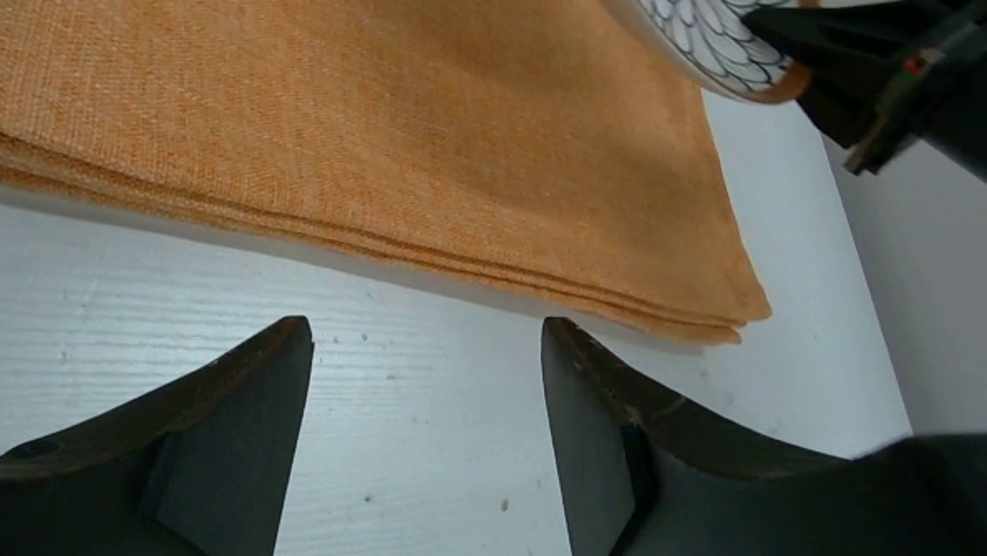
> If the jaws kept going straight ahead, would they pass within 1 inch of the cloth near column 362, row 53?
No.
